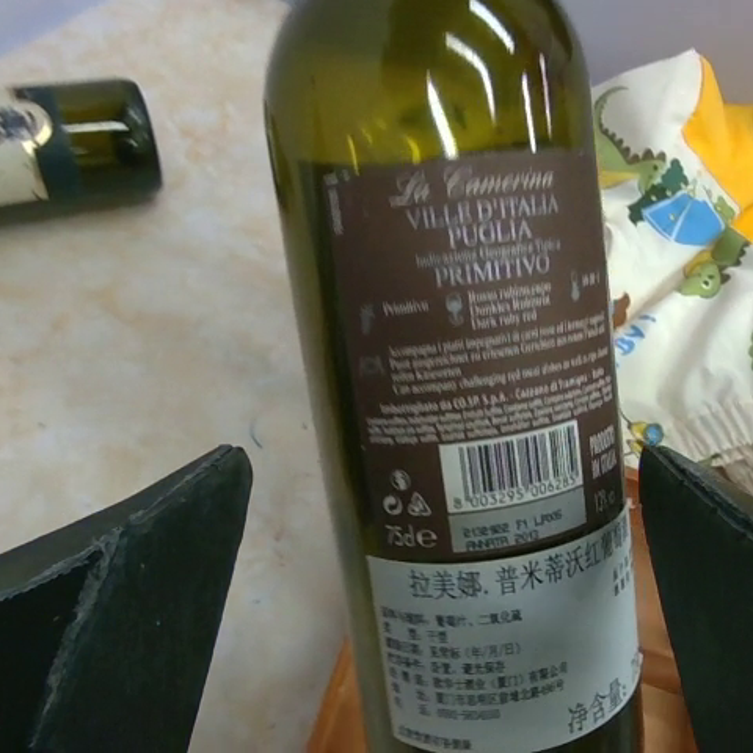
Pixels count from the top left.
The approach depth from the fingertips to the bottle @ (427, 98) is about 38 mm.
